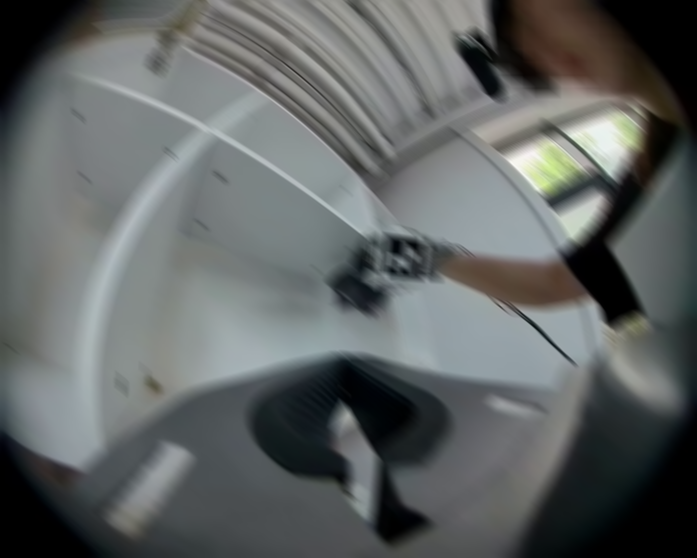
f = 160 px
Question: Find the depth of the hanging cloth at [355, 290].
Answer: 15.0 inches

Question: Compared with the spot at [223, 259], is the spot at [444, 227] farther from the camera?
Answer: Yep

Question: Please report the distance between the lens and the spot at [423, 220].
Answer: 41.5 inches

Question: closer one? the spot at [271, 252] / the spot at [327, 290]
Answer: The spot at [271, 252]

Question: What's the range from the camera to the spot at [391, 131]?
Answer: 47.2 inches

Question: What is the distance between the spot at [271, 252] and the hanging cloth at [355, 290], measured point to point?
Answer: 8.8 inches

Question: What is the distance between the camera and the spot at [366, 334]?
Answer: 14.5 inches

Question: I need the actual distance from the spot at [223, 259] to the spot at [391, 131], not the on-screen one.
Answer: 68.0 inches

